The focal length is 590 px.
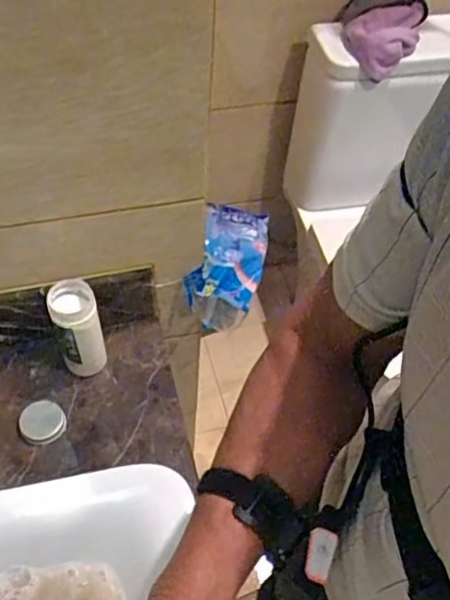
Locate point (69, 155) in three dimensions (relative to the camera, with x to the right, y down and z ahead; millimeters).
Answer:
(-170, -158, 648)

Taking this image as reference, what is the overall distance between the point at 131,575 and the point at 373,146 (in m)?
1.172

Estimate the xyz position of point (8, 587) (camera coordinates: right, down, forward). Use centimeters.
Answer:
(-22.8, 30.2, 59.6)

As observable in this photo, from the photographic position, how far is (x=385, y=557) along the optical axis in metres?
0.382

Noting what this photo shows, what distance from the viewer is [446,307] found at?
0.303m

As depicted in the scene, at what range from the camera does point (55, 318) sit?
707mm

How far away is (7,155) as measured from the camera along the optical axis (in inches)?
24.67

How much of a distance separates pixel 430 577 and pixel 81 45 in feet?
1.699

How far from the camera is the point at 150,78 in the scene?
605 millimetres

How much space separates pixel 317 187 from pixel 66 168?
0.869 m

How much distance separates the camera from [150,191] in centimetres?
71.5

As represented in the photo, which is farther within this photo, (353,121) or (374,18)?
(353,121)

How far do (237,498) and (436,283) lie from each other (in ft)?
0.648

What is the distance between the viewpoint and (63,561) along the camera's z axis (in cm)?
61.0

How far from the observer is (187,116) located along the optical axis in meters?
0.663

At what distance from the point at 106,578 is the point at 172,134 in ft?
1.612

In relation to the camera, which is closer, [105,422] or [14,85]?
[14,85]

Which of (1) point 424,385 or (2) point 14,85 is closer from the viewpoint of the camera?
(1) point 424,385

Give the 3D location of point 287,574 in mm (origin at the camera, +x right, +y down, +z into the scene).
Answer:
(42, 187, 391)

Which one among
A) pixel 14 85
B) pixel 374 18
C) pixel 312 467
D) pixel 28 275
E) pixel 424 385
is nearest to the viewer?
pixel 424 385

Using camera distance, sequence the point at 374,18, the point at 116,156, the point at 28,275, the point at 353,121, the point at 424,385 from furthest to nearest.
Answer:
the point at 353,121
the point at 374,18
the point at 28,275
the point at 116,156
the point at 424,385

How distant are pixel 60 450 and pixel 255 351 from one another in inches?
38.43

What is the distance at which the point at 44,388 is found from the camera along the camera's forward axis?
0.803m
